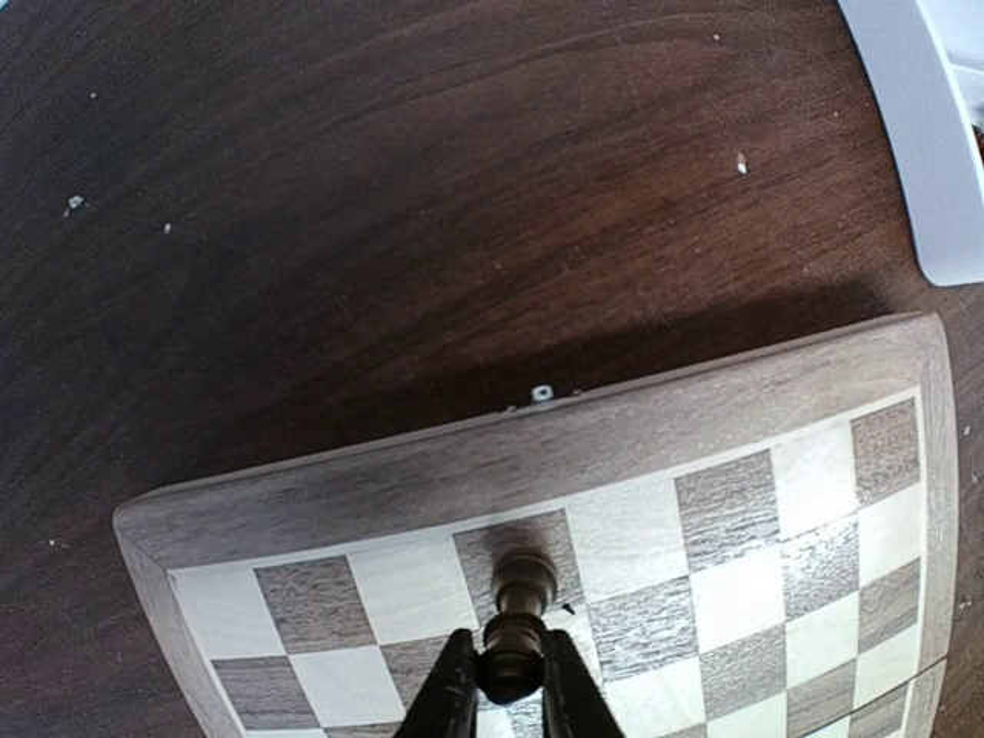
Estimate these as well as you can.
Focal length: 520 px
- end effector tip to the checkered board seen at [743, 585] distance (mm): 82
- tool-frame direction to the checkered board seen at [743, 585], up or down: down
